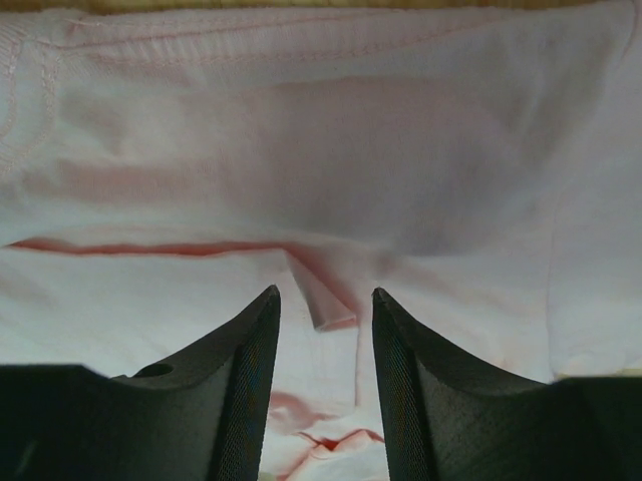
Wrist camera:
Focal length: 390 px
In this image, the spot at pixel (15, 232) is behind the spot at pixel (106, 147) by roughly 2.8 centimeters.
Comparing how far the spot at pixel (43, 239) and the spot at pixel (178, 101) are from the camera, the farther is the spot at pixel (43, 239).
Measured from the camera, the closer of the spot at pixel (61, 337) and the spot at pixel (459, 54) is the spot at pixel (459, 54).
